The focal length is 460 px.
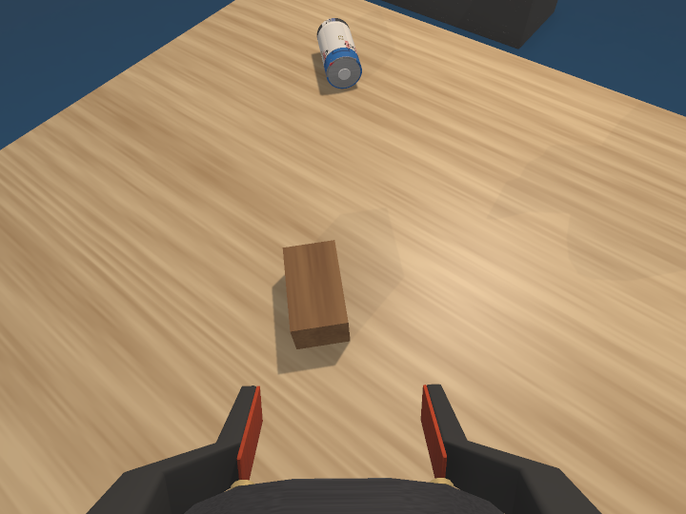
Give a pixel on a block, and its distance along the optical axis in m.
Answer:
(315, 295), 0.223 m

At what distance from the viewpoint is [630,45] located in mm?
1334

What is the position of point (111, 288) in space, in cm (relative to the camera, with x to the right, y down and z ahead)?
(-12.9, 1.8, 25.7)

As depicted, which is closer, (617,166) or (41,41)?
(617,166)

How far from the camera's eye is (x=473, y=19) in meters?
1.373

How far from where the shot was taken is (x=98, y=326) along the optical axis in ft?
0.804

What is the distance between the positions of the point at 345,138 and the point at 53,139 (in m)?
0.207

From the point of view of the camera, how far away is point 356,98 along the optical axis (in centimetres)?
33.4

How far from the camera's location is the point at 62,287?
0.260m

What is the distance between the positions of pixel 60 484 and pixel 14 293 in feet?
0.374

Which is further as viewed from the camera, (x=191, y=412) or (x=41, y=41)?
(x=41, y=41)

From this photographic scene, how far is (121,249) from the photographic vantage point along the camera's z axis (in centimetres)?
27.2

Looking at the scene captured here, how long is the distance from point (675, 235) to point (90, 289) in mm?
327

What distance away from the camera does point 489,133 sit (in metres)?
0.308

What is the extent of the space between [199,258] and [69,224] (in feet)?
0.298

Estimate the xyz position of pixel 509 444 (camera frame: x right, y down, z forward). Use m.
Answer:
(0.073, 0.082, 0.203)

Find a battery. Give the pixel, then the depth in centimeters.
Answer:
(338, 53), 32.2 centimeters

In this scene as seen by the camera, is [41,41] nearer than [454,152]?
No

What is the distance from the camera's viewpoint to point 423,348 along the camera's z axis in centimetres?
22.9
